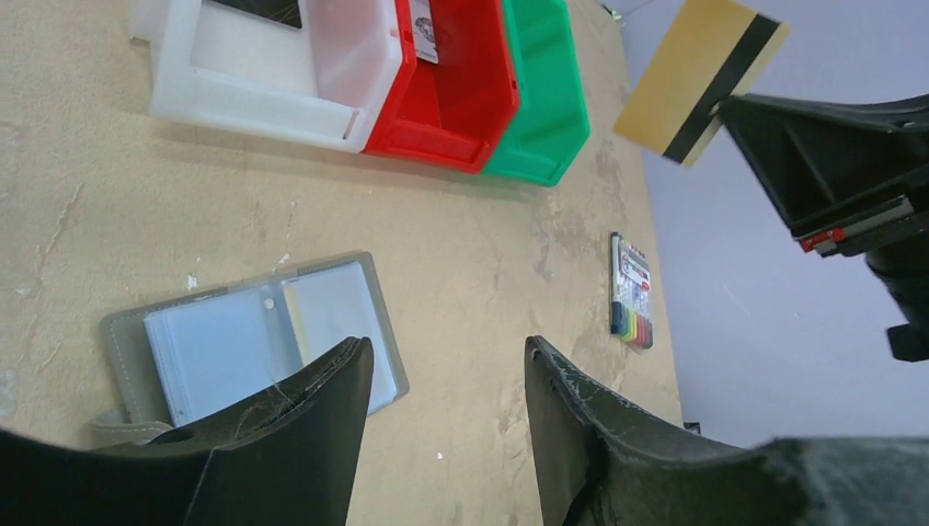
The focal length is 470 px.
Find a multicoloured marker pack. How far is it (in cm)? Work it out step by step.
Pixel: (630, 311)
Edges: (631, 244), (631, 344)
Size in the image = 344 - 244 = 100 px
Physical size ≈ 14.3 cm
Depth = focal length * physical size / size in the image = 470 * 14.3 / 100 = 67.2 cm
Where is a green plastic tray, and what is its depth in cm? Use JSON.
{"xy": [547, 134], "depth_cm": 47.5}
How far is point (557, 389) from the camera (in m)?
0.098
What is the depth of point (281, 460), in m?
0.075
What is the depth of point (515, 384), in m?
0.433
